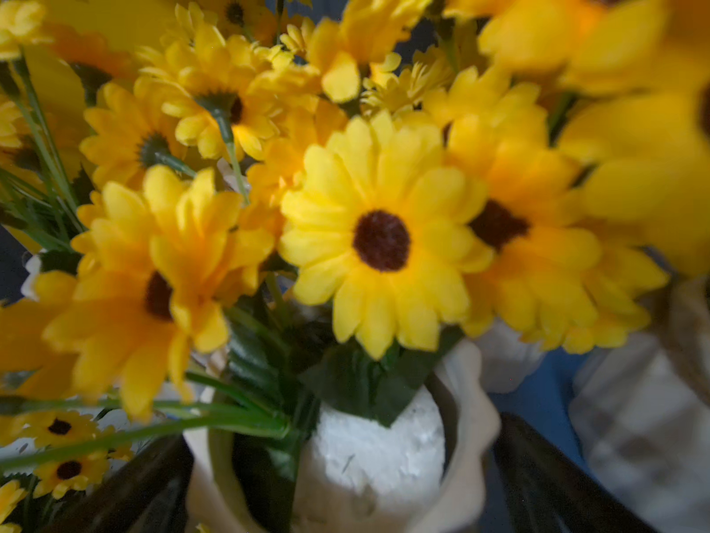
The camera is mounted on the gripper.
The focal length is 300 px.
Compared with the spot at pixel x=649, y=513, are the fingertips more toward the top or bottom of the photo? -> top
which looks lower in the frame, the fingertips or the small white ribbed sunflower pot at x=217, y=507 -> the small white ribbed sunflower pot at x=217, y=507
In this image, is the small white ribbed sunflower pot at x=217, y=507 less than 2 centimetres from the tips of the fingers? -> nope
